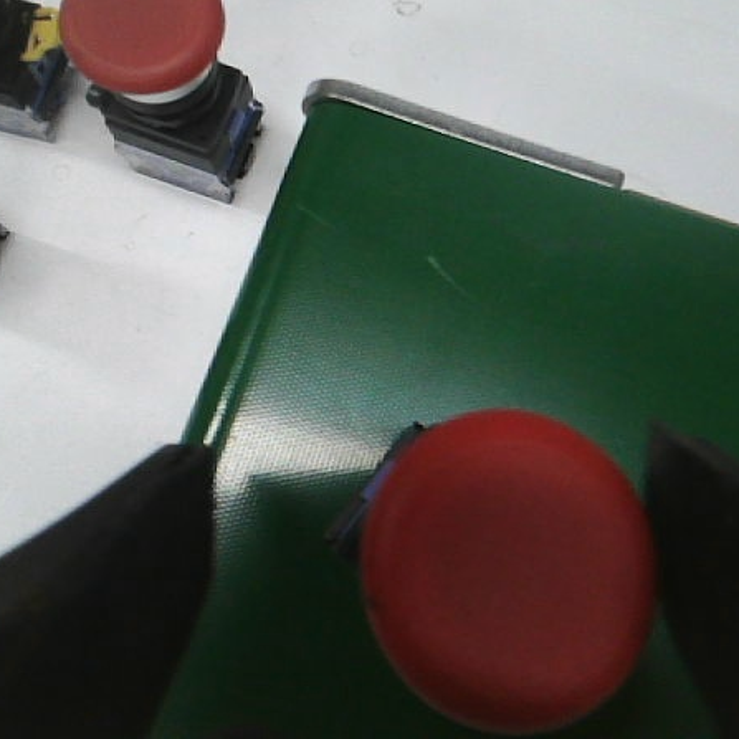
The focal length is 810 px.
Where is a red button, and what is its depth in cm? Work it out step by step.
Pixel: (511, 561)
Edges: (362, 572), (653, 572)
Apparent span = 653 - 362 = 291 px
Actual span: about 4.0 cm
Depth = focal length * actual span / apparent span = 810 * 4.0 / 291 = 11.1 cm
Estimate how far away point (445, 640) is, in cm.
10.5
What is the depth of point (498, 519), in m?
0.110
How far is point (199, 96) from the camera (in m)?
0.213
